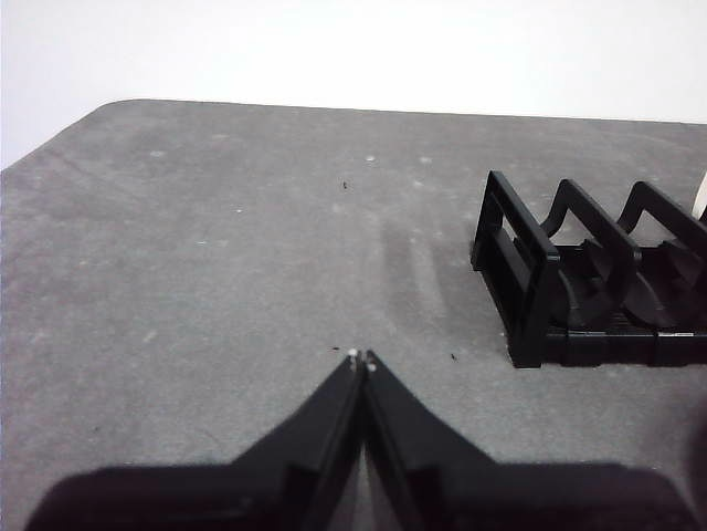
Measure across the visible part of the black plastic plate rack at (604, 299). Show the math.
Actual span ≈ 11.0 cm
Edges: (588, 195), (588, 365)
Span in the image = 365 - 195 = 170 px
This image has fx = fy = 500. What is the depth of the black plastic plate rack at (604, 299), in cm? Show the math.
Distance from the camera = focal length * actual span / span in the image = 500 * 11.0 / 170 = 32.4 cm
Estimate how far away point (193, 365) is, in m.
0.291
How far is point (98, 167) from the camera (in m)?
0.520
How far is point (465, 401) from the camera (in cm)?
28.0
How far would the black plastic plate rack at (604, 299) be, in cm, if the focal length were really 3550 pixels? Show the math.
Distance from the camera = focal length * actual span / span in the image = 3550 * 11.0 / 170 = 229.7 cm
